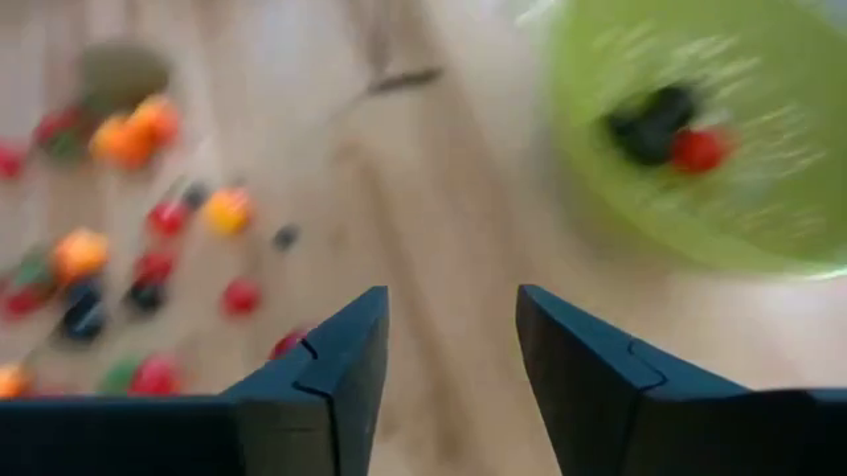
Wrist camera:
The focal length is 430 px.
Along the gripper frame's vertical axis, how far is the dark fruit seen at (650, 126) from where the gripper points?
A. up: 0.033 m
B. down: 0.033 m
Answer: A. up: 0.033 m
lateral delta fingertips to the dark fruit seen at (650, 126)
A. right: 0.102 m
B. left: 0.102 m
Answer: A. right: 0.102 m
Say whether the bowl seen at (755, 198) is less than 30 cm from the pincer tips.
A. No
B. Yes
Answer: B. Yes
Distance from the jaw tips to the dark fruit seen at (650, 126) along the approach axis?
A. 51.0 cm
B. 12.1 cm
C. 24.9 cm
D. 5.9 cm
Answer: B. 12.1 cm
